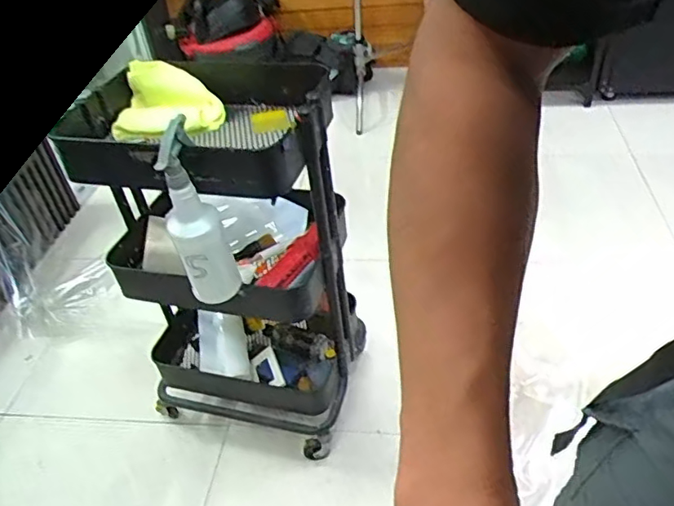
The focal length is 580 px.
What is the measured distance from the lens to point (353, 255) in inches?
67.81

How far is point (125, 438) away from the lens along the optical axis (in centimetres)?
133.3

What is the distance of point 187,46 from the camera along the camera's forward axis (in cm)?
236.1

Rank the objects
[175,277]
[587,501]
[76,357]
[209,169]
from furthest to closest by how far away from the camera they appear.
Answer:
[76,357] → [175,277] → [209,169] → [587,501]

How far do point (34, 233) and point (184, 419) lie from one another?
0.893 metres

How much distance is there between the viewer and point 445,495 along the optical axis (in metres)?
0.263

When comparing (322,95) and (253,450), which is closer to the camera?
(322,95)

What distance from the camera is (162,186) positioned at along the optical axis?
2.917 ft

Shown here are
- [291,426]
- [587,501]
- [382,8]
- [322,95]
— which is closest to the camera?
[587,501]

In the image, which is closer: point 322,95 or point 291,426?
point 322,95

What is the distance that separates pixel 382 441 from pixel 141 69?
2.955 ft

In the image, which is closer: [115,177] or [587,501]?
[587,501]

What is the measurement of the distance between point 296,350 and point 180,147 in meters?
0.646

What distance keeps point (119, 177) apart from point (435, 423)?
2.555 ft

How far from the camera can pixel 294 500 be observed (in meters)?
1.205

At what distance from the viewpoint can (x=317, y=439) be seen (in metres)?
1.235

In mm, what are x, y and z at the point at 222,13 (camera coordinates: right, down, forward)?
(-399, -833, 2010)

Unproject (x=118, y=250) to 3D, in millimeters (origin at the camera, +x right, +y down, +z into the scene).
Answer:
(-431, -6, 1140)

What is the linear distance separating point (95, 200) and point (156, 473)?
1.155 m

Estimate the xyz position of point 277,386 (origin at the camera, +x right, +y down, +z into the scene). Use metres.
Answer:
(-0.126, 0.285, 1.235)

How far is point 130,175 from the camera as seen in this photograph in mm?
909

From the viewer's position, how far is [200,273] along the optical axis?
91.9 cm

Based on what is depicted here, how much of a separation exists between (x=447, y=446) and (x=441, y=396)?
2.3cm
